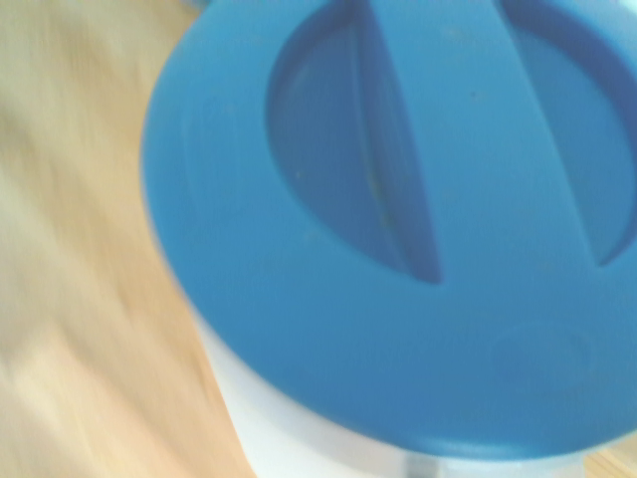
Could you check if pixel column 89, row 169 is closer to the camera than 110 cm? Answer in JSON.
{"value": true}

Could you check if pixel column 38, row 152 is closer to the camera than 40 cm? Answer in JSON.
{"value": false}

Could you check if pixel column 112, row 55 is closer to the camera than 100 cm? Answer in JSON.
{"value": true}

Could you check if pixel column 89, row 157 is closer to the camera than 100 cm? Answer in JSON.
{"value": true}

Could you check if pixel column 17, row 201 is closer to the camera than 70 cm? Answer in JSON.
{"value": true}

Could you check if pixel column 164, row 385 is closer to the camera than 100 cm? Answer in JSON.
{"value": true}

